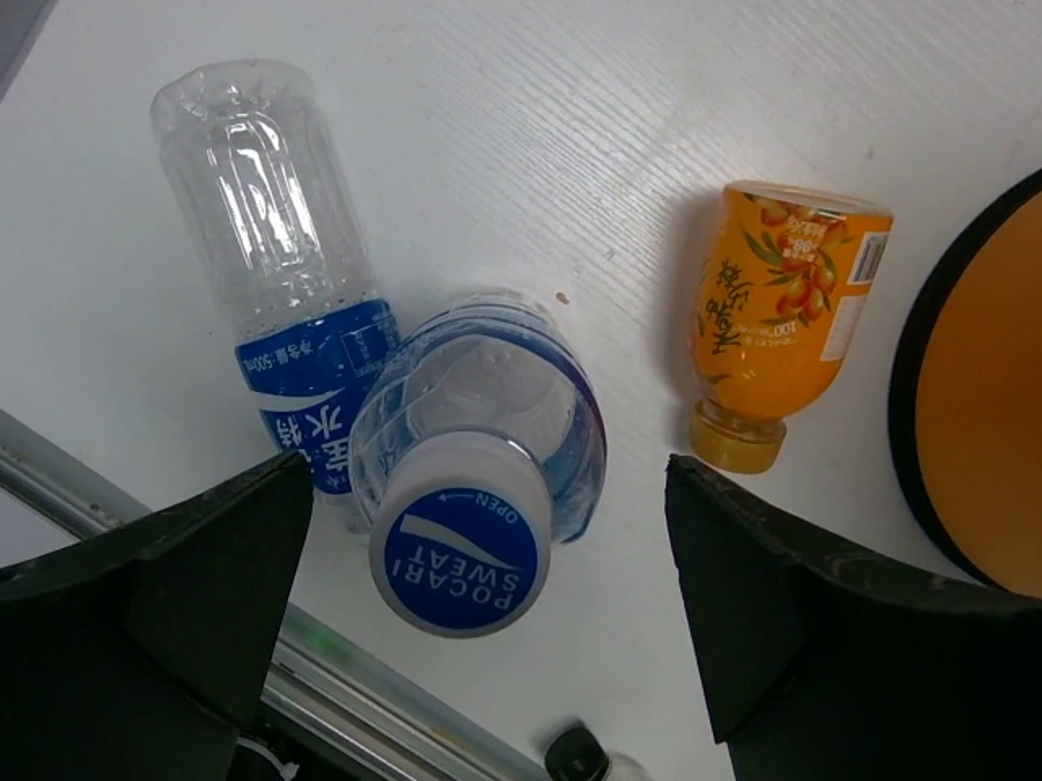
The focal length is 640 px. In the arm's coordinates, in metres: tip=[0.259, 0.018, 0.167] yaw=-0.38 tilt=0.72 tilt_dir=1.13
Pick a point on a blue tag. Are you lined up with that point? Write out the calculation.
Blue tag: at (461, 552)
Spot straight below the gripper: (485, 468)
Offset right in the image ≈ -0.004 m
Offset up in the image ≈ 0.000 m
Image right, in the arm's axes = (cos(yaw), sin(yaw)) = (cos(-0.38), sin(-0.38)) = (0.929, -0.371)
Image up, in the arm's axes = (-sin(yaw), cos(yaw)) = (0.371, 0.929)
Move = offset right × image right + offset up × image up = -0.004 × (0.929, -0.371) + 0.000 × (0.371, 0.929) = (-0.004, 0.001) m
Target = tip + move = (0.259, 0.018) + (-0.004, 0.001) = (0.255, 0.019) m
Length of the move = √((-0.004)² + 0.001²) = 0.004 m
Lined up (within 0.02 m)? 0.004 < 0.02, so yes
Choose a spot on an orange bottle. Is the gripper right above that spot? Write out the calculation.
Orange bottle: at (793, 259)
Spot straight below the gripper: (485, 468)
Offset right in the image ≈ 0.110 m
Offset up in the image ≈ 0.051 m
Image right, in the arm's axes = (cos(yaw), sin(yaw)) = (cos(-0.38), sin(-0.38)) = (0.929, -0.371)
Image up, in the arm's axes = (-sin(yaw), cos(yaw)) = (0.371, 0.929)
Move = offset right × image right + offset up × image up = 0.110 × (0.929, -0.371) + 0.051 × (0.371, 0.929) = (0.121, 0.007) m
Target = tip + move = (0.259, 0.018) + (0.121, 0.007) = (0.380, 0.025) m
Length of the move = √(0.121² + 0.007²) = 0.121 m
Lined up (within 0.02 m)? 0.121 ≥ 0.02, so no
